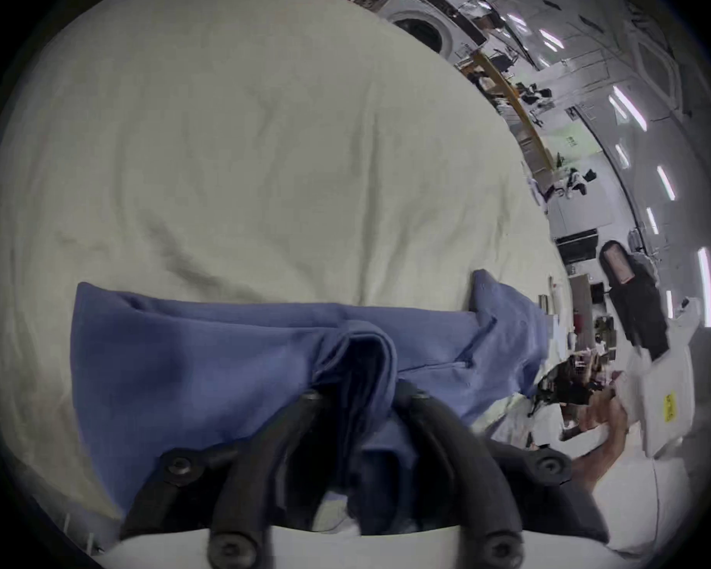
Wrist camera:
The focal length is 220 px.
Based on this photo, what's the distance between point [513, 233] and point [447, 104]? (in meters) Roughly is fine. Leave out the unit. 0.28
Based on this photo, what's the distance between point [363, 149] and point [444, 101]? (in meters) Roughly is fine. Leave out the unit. 0.31
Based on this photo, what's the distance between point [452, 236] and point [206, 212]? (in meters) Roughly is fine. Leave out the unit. 0.21
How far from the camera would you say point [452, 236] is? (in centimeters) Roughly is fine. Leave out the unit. 21
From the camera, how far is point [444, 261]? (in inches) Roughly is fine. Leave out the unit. 8
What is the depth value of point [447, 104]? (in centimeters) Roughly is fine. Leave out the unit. 30
